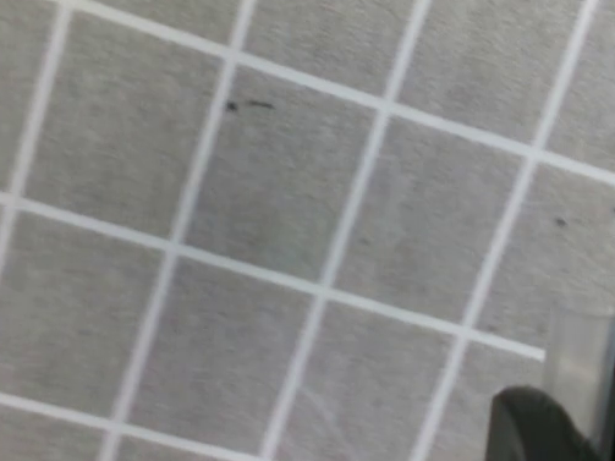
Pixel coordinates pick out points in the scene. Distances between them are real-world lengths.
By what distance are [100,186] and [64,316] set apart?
0.033 metres

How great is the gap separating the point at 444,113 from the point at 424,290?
4.4 cm

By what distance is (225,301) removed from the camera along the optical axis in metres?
0.184

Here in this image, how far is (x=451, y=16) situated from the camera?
0.181m

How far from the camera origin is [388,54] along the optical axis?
0.592ft

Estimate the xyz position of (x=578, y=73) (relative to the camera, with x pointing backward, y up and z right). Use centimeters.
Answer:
(-18.5, 3.8, 6.6)

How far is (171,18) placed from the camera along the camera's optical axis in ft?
0.579

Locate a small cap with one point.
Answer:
(589, 362)

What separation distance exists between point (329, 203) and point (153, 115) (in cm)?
4.7

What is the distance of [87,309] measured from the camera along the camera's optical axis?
182 millimetres

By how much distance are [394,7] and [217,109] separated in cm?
4.8

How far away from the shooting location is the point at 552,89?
0.606 ft

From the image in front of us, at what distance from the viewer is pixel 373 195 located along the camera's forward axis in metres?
0.184

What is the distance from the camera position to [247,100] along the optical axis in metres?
0.180

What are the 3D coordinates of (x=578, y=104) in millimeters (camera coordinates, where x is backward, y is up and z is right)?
(-186, 31, 66)
